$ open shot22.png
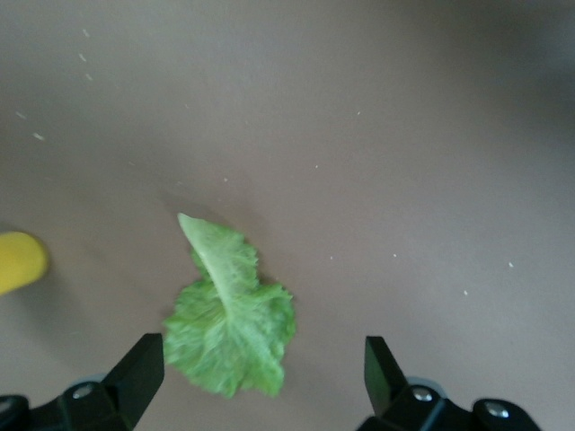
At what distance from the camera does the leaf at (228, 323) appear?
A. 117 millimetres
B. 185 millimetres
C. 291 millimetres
C

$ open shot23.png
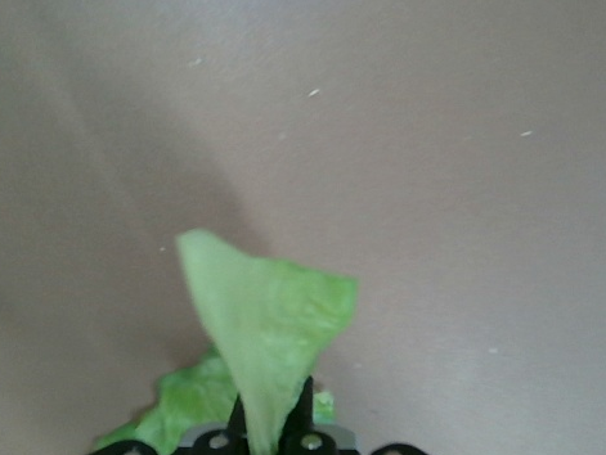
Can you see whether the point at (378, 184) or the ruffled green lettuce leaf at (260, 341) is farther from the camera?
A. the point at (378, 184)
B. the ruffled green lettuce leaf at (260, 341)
A

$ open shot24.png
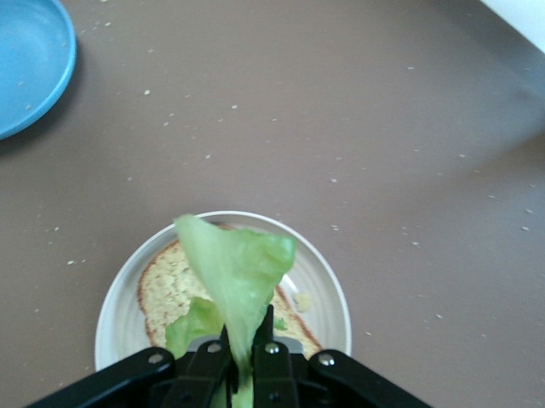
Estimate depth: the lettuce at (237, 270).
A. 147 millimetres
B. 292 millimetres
A

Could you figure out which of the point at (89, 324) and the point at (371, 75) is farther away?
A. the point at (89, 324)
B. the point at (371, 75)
B

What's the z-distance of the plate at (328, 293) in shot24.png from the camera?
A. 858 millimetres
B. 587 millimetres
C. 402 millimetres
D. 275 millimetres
D

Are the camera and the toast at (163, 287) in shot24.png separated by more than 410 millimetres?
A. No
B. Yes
A

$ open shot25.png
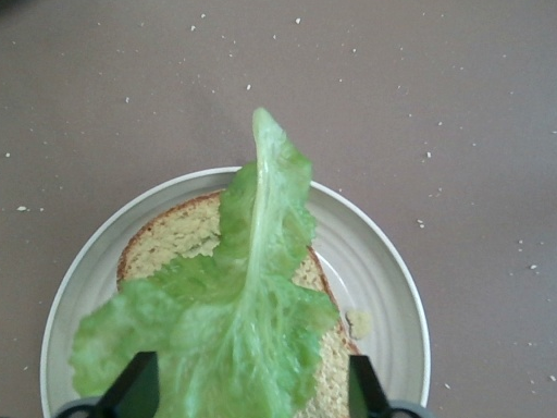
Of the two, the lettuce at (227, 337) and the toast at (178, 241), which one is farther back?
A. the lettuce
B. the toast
B

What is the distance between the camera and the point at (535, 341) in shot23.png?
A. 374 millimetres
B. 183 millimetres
B

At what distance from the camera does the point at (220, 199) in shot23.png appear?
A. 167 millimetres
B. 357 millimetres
A

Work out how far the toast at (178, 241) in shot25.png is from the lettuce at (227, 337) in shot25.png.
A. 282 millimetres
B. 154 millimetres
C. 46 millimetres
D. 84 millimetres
D

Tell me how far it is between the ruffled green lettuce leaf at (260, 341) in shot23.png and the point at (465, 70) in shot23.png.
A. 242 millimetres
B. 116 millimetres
B

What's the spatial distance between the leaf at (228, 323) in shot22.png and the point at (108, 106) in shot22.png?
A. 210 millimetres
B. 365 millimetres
A

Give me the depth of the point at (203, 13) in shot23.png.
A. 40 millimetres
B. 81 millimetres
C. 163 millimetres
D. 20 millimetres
C

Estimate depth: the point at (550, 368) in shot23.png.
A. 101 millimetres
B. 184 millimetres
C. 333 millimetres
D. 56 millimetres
B

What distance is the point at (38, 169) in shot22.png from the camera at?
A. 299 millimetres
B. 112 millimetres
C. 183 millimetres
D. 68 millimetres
A

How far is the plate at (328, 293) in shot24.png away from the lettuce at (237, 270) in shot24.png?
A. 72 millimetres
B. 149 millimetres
B

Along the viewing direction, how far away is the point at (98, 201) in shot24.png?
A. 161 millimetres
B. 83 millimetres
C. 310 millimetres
C

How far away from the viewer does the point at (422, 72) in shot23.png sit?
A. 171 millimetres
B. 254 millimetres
A

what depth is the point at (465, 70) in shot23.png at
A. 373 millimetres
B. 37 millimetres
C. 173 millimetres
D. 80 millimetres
C

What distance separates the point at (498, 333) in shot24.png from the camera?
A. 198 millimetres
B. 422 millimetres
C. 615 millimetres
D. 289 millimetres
D

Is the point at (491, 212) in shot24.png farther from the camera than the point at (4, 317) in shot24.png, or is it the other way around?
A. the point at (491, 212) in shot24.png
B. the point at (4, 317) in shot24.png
A

